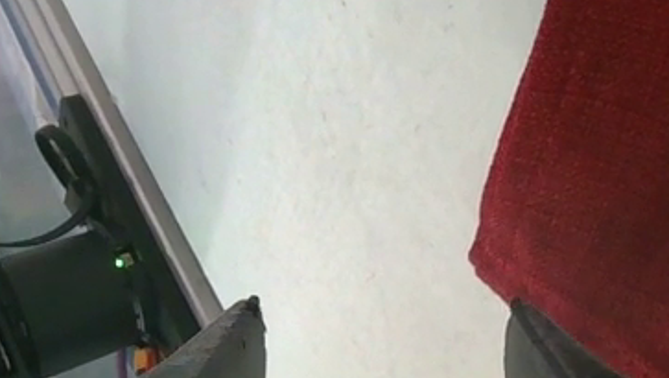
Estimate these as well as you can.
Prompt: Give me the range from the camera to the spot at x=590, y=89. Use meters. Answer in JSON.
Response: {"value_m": 0.143}

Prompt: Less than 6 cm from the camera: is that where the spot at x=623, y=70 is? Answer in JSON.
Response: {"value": false}

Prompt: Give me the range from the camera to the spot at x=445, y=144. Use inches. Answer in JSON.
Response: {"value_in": 7.5}

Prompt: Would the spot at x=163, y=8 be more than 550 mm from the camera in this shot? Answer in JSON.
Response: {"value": false}

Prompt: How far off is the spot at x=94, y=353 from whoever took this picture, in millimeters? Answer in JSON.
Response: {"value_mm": 390}

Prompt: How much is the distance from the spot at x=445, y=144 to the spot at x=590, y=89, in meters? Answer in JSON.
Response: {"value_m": 0.052}

